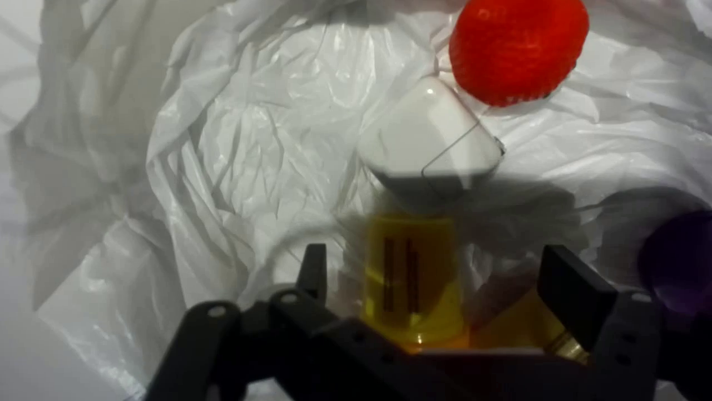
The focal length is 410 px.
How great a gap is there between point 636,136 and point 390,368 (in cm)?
14.0

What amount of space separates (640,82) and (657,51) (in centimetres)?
1.1

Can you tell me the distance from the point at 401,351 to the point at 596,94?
0.13 metres

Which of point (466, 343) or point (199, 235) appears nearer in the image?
point (466, 343)

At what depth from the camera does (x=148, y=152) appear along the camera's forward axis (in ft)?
0.62

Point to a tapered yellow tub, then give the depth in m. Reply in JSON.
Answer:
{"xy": [411, 279], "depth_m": 0.161}

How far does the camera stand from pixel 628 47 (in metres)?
0.15

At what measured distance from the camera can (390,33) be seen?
173 millimetres

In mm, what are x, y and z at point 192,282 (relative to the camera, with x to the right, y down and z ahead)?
(-76, 36, 186)

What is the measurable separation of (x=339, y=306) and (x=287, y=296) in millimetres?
104

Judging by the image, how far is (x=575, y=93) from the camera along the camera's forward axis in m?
0.16

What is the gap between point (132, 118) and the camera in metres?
0.18

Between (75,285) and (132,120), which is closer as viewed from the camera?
(75,285)

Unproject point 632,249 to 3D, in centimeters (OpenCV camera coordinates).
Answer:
(11.6, 1.9, 17.3)

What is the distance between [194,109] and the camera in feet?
0.65

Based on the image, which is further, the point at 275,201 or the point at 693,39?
the point at 275,201

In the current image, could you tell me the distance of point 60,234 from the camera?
0.511 ft

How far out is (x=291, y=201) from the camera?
20.6 centimetres
